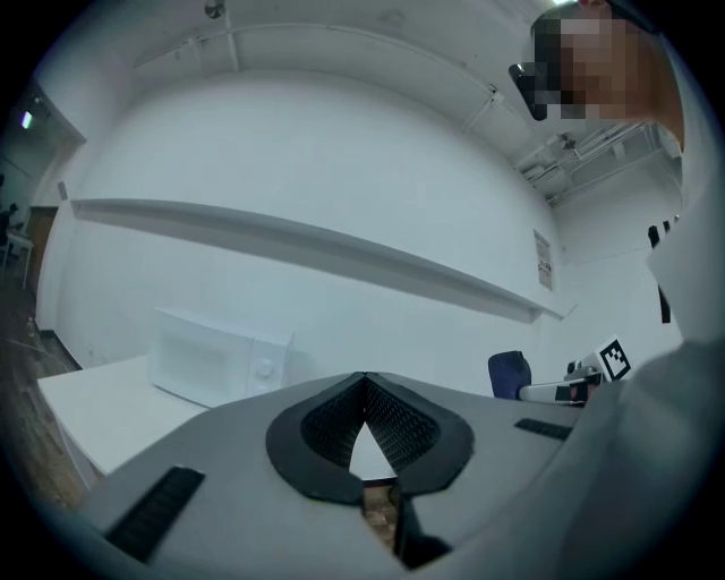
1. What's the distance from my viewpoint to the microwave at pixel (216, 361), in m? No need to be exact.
0.37 m
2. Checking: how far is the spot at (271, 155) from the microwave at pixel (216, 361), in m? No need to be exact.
1.00 m
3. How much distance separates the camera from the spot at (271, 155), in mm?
723 mm
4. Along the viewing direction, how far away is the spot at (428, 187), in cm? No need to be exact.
93 cm
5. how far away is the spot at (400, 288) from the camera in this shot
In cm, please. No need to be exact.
98 cm
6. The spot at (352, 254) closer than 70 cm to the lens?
no
